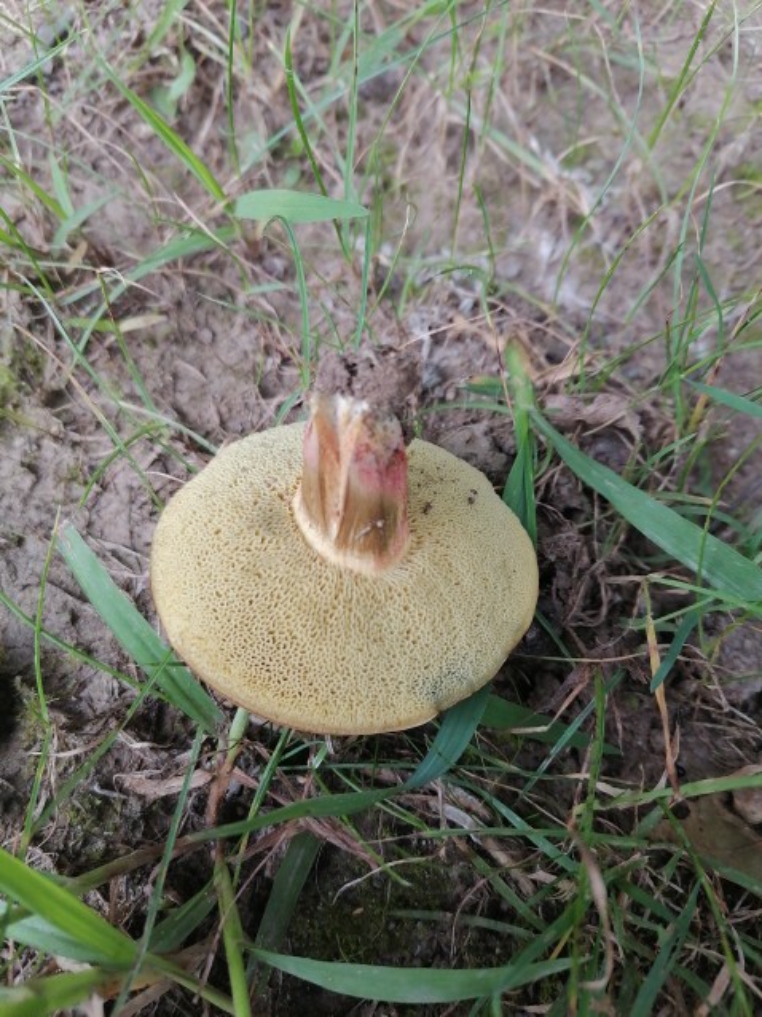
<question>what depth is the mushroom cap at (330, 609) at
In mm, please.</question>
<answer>Looks like 164 mm.</answer>
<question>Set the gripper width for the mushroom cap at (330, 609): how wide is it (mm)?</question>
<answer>Something like 78 mm.</answer>
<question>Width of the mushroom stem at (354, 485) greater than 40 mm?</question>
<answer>No.</answer>
